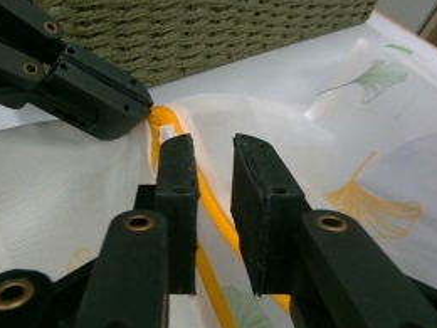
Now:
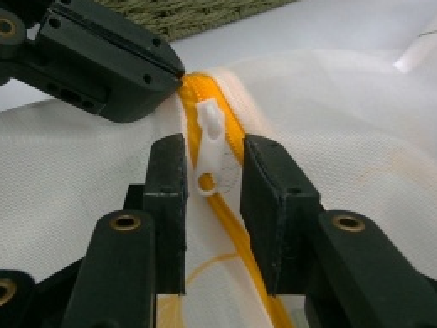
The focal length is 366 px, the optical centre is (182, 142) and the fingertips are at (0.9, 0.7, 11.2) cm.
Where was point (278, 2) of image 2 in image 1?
[214, 64]
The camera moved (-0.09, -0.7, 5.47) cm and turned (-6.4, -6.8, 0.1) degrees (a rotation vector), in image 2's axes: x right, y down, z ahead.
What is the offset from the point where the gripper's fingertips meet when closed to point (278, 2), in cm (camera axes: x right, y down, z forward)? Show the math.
Match in image 1: (214, 64)
Lens distortion: small
Corrected for the turn = (214, 64) rotated by (6.4, 6.8, -0.1) degrees = (260, 18)
Disparity in x = 260 - 278 = -18 px
Pixels from centre = 260 - 182 = 78 px
Depth = (focal length × move right - pixels from centre × move ahead) / disparity = (366 × (-0.09) - 78 × 5.47) / (-18) = (-32.94 - 426.66) / (-18) = -459.6 / (-18) = 25.5 cm
Right of the camera = (x - centre x) × depth / focal length = (278 - 182) × 25.5 / 366 = 6.7 cm
Down from the camera = (y - centre y) × depth / focal length = (2 - 142) × 25.5 / 366 = -9.8 cm
From the fingertips = (right, down, depth) - fingertips = (6.7, -9.8, 25.5) - (0.9, 0.7, 11.2) = (5.8, -10.5, 14.3) cm
Is that point where the fingertips would close? no
